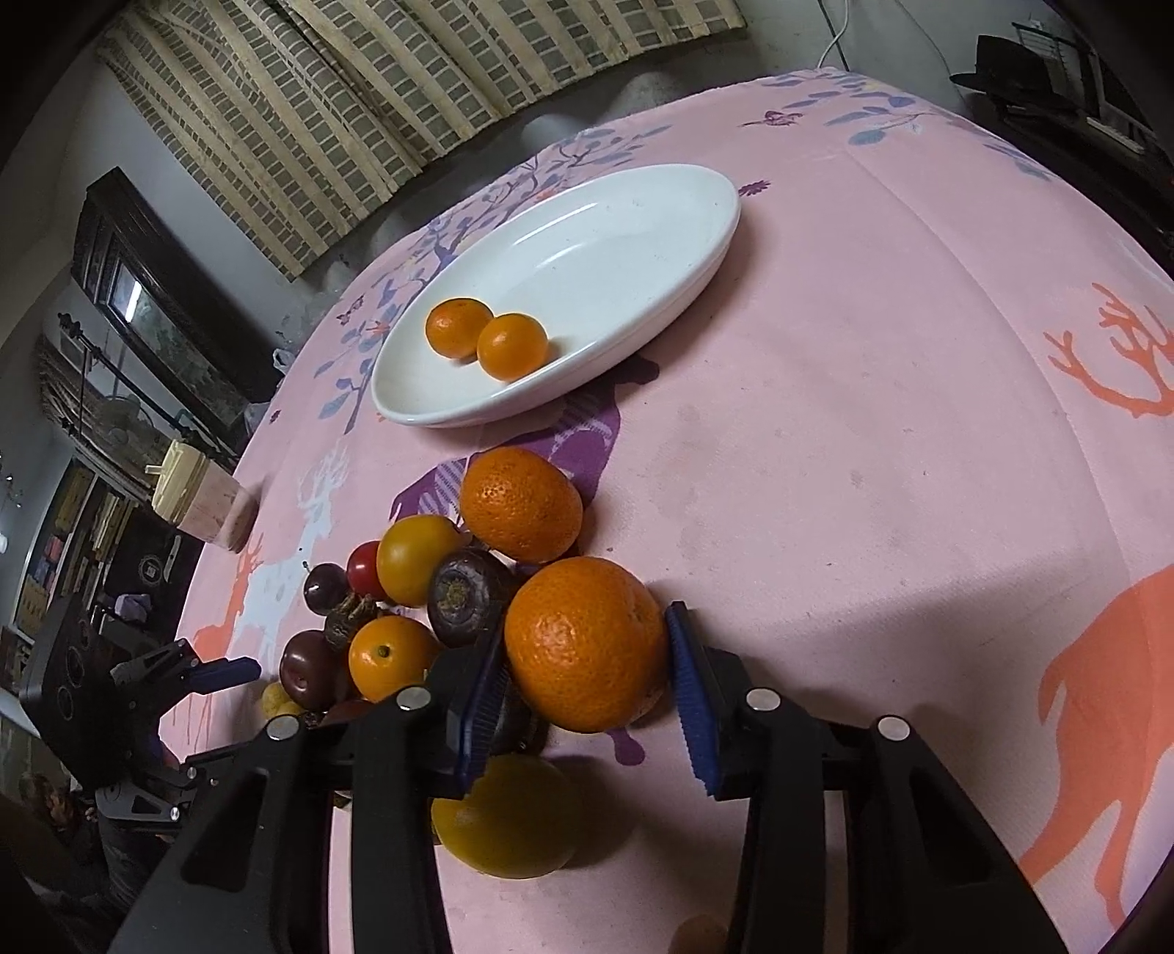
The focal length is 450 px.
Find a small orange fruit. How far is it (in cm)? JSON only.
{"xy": [519, 505], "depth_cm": 14.1}
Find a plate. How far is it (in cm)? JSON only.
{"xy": [617, 253], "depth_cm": 26.2}
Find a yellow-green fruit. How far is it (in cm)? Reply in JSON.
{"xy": [519, 823], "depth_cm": 8.8}
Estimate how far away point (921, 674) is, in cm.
8.5
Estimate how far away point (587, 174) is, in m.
0.395
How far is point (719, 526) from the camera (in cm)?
13.9
